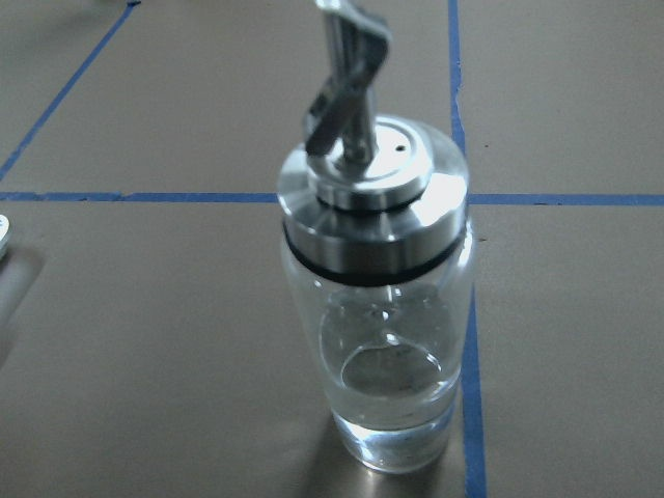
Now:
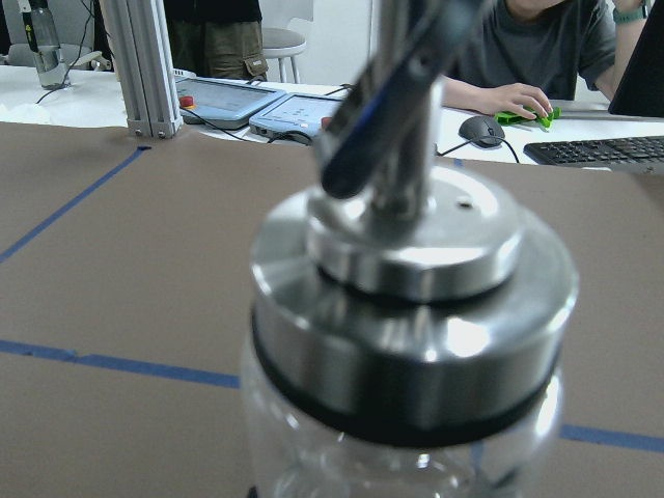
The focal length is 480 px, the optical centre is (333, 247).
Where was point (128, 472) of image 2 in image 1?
[183, 269]
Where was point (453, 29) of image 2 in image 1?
moved
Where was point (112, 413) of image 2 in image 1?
[161, 232]
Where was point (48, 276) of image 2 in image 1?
[80, 137]
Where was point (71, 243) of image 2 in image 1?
[91, 106]
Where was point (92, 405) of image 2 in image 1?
[145, 229]
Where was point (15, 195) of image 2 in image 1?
[29, 71]
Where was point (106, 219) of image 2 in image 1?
[116, 79]
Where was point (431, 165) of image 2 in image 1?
moved
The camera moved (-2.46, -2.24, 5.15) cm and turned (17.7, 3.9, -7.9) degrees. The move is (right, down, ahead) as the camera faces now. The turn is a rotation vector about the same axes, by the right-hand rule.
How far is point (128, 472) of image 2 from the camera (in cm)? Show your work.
Same point in image 1: (183, 269)
Lens distortion: small
With the camera's turn undone = (183, 269) rotated by (-17.7, -3.9, 7.9) degrees = (124, 401)
Disparity in y = 401 - 472 = -71 px
Pixels from centre = 401 - 247 = 154 px
Depth = (focal length × move down - pixels from centre × move ahead) / disparity = (480 × (-2.24) - 154 × 5.15) / (-71) = (-1075.2 - 793.1) / (-71) = -1868.3 / (-71) = 26.3 cm
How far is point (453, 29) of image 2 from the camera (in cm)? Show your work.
Same point in image 1: it moved, so can't triangulate
Estimated depth ≈ 13.1 cm
